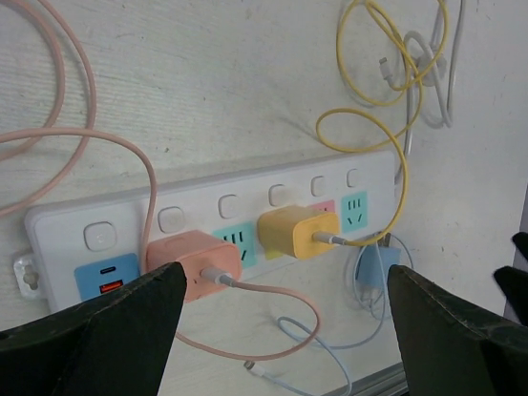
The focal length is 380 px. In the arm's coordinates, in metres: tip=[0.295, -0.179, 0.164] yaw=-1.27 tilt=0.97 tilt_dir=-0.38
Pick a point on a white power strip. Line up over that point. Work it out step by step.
White power strip: at (86, 240)
Spot straight below the gripper: (183, 238)
Error right in the image ≈ -0.046 m
Error up in the image ≈ 0.001 m
Image right, in the arm's axes = (cos(yaw), sin(yaw)) = (cos(-1.27), sin(-1.27)) = (0.296, -0.955)
Image up, in the arm's axes = (-sin(yaw), cos(yaw)) = (0.955, 0.296)
Move = error right × image right + error up × image up = -0.046 × (0.296, -0.955) + 0.001 × (0.955, 0.296) = (-0.013, 0.044) m
Target = tip + move = (0.295, -0.179) + (-0.013, 0.044) = (0.282, -0.135) m
Length of the move = √((-0.013)² + 0.044²) = 0.046 m
Lined up before the move (within 0.02 m)? 0.046 ≥ 0.02, so no
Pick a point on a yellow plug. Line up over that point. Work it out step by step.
Yellow plug: at (285, 229)
Spot straight below the gripper: (183, 238)
Error right in the image ≈ 0.066 m
Error up in the image ≈ -0.002 m
Image right, in the arm's axes = (cos(yaw), sin(yaw)) = (cos(-1.27), sin(-1.27)) = (0.296, -0.955)
Image up, in the arm's axes = (-sin(yaw), cos(yaw)) = (0.955, 0.296)
Move = error right × image right + error up × image up = 0.066 × (0.296, -0.955) + (-0.002) × (0.955, 0.296) = (0.018, -0.064) m
Target = tip + move = (0.295, -0.179) + (0.018, -0.064) = (0.313, -0.243) m
Length of the move = √(0.018² + (-0.064)²) = 0.066 m
Lined up before the move (within 0.02 m)? 0.066 ≥ 0.02, so no
